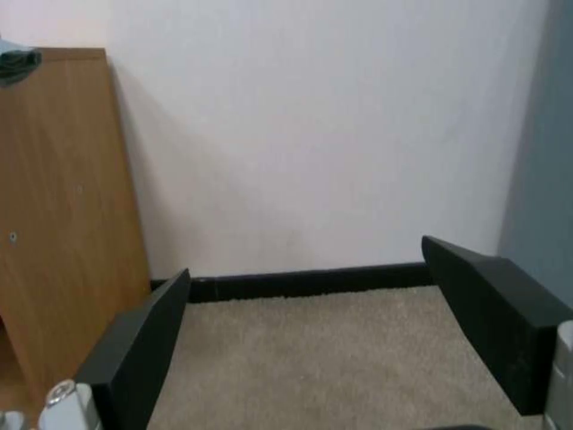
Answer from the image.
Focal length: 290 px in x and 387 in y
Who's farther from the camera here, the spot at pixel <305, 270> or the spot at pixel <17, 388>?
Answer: The spot at pixel <305, 270>.
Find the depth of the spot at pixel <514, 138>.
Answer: Roughly 59.4 centimeters.
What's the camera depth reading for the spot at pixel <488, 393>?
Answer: Roughly 50.3 centimeters.
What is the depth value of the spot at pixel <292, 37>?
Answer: Roughly 53.5 centimeters.
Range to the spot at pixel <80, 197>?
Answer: Roughly 45.2 centimeters.
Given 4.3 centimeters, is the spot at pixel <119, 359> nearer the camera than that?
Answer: No.
